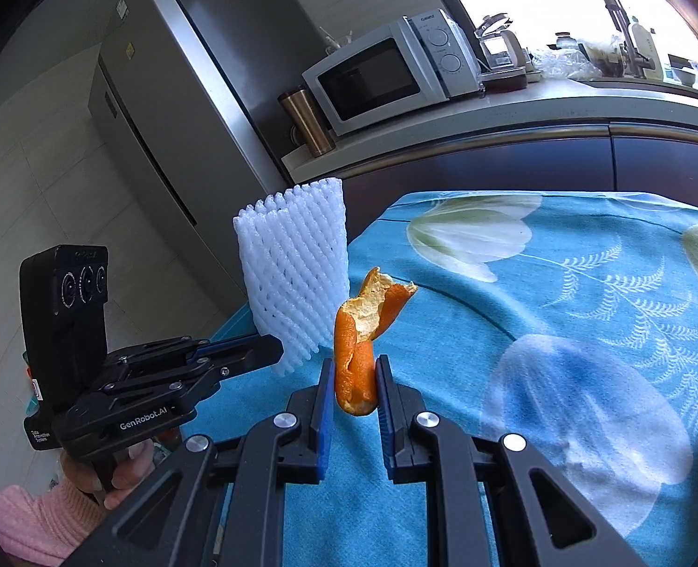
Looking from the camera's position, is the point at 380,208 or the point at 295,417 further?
the point at 380,208

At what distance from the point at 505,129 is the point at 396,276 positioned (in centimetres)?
38.4

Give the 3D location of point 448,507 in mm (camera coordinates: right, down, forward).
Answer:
(21, 47, 44)

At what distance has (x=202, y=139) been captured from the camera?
64.6 centimetres

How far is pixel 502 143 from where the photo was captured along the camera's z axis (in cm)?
42.6

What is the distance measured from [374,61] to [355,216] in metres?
0.431

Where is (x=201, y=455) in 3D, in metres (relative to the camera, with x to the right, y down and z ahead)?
(-0.040, 0.046, 0.060)

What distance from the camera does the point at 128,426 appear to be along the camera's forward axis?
88 millimetres

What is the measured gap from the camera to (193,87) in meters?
0.525

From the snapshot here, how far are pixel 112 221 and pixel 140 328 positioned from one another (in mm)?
561

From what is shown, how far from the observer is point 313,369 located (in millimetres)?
232

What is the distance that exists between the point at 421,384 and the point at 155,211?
1386 millimetres

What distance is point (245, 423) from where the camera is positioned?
219 millimetres

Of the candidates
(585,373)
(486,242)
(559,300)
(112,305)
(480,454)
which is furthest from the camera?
(112,305)

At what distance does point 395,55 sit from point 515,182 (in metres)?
0.420

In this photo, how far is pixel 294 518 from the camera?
0.133 meters

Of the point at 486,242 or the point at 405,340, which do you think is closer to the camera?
the point at 405,340

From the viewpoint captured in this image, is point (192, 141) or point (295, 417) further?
point (192, 141)

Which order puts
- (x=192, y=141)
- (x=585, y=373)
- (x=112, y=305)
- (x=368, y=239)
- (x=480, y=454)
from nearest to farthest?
(x=480, y=454) → (x=585, y=373) → (x=368, y=239) → (x=192, y=141) → (x=112, y=305)

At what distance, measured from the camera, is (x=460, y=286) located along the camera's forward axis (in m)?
0.221

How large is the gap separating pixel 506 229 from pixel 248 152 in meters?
0.631

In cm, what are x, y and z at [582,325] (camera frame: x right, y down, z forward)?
(15.6, 2.6, 14.2)

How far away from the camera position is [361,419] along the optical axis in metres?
0.173
